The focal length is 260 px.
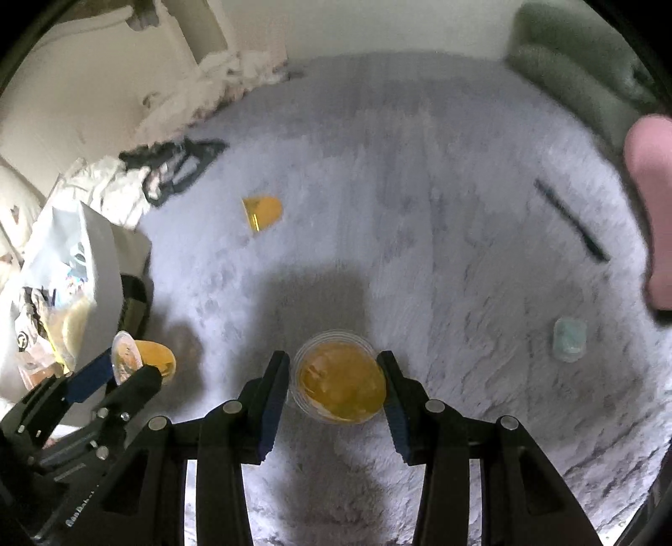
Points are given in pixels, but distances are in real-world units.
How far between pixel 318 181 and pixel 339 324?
7.04 inches

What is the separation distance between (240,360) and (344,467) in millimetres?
120

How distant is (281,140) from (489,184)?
31.3 centimetres

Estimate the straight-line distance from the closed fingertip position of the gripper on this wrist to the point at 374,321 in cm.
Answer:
7.7

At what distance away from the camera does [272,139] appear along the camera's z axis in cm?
36.6

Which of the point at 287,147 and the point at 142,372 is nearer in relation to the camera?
the point at 142,372

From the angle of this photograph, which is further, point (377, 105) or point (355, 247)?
point (377, 105)

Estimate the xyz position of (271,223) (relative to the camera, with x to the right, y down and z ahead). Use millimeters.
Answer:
(-67, -74, 270)

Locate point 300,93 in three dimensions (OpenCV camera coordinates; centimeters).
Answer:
(-7.8, -47.8, 48.4)

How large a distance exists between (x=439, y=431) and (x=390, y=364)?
0.04m

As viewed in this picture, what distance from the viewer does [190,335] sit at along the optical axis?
0.746 ft

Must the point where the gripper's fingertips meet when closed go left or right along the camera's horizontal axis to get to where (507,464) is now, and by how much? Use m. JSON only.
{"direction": "right", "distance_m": 0.046}

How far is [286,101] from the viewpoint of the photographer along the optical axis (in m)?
0.47

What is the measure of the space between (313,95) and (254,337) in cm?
53.2

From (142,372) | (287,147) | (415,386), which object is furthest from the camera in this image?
(287,147)

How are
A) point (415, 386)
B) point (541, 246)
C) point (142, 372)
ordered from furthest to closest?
point (541, 246) → point (142, 372) → point (415, 386)

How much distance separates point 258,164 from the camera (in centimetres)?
33.4

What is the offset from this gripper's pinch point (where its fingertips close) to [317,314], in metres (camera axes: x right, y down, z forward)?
(-0.013, -0.018, 0.081)

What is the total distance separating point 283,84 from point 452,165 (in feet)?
2.04

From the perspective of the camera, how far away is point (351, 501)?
0.451 ft

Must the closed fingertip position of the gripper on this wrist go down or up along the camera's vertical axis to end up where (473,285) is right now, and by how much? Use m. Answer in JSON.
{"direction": "up", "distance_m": 0.041}

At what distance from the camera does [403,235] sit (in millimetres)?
229

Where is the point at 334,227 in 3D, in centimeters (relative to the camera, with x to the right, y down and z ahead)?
(0.1, -6.2, 24.9)

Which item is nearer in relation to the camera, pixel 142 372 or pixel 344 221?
pixel 142 372

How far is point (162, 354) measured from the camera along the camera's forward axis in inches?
5.79

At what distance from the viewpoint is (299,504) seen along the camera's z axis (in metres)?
0.14

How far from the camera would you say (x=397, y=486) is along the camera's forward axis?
137 millimetres
